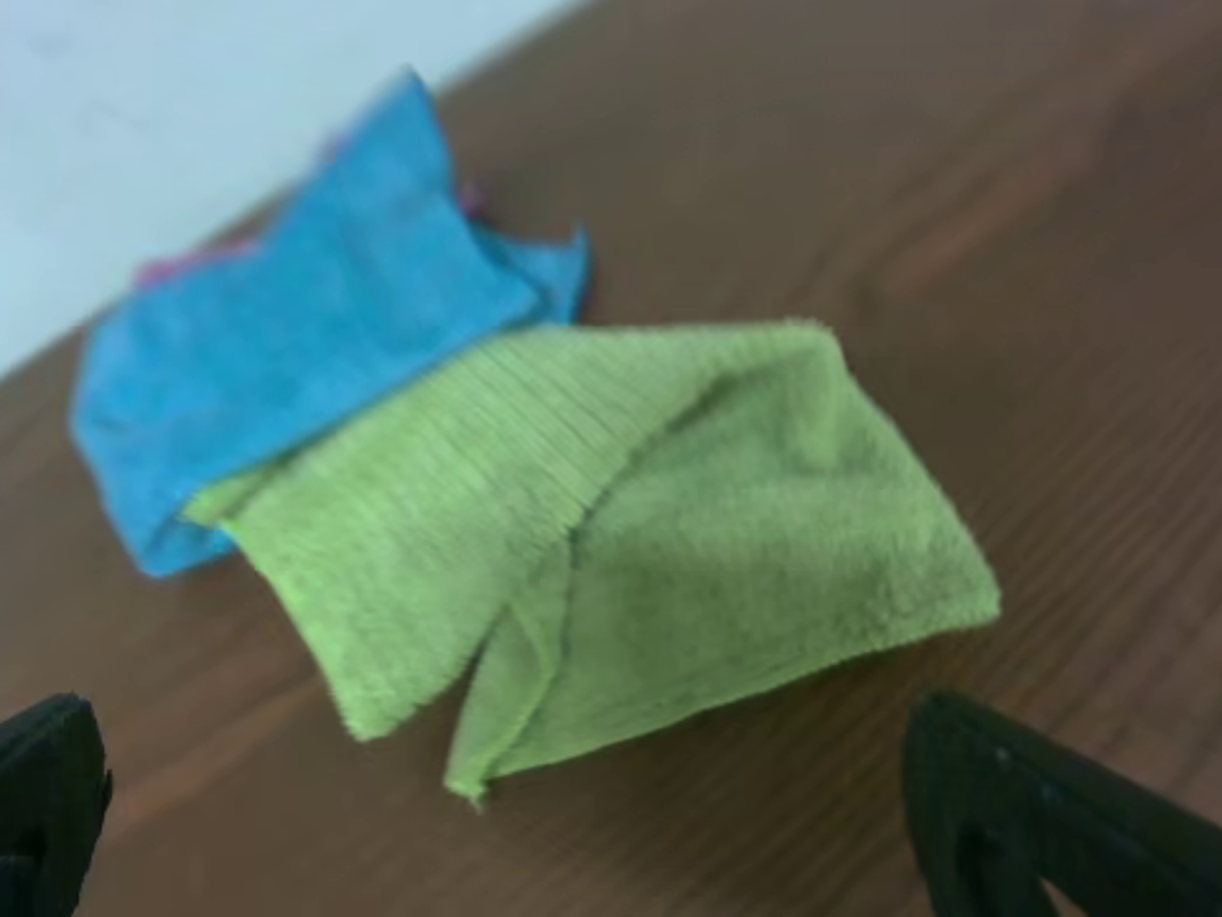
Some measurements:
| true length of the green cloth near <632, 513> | 8.0 in |
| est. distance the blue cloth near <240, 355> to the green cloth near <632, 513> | 6.4 in |
